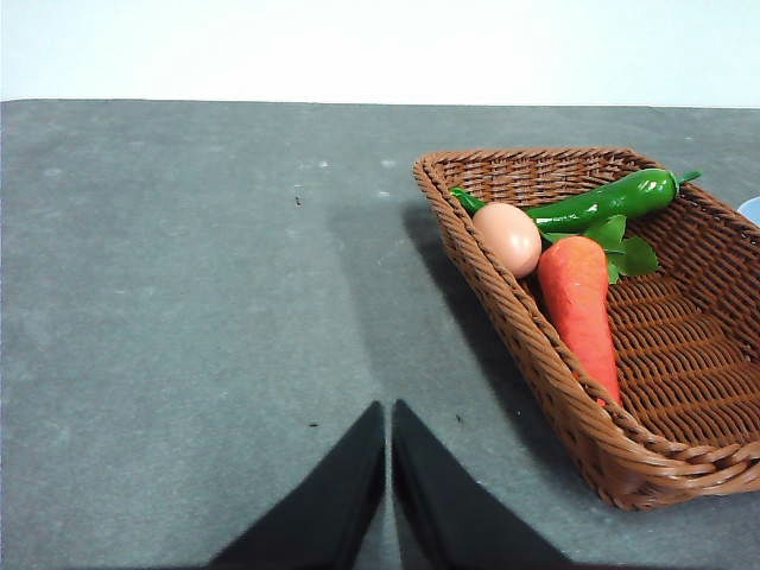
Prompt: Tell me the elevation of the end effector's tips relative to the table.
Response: The tool tip's height over the table is 12.2 cm.

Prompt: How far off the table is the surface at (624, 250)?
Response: Relative to the table, the height of the surface at (624, 250) is 3.7 cm.

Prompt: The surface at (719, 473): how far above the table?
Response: Measured up from the table, the surface at (719, 473) is at 6.6 cm.

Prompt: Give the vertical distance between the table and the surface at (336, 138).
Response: Measured up from the table, the surface at (336, 138) is at 0.0 cm.

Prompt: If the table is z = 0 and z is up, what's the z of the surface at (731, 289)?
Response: Measured up from the table, the surface at (731, 289) is at 3.3 cm.

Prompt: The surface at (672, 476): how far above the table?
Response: The surface at (672, 476) is 6.4 cm above the table.

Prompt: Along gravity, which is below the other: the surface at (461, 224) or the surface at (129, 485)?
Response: The one that's lower is the surface at (129, 485).

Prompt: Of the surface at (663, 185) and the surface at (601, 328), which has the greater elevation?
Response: The one that's higher is the surface at (663, 185).

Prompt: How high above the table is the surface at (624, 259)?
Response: Measured up from the table, the surface at (624, 259) is at 3.1 cm.

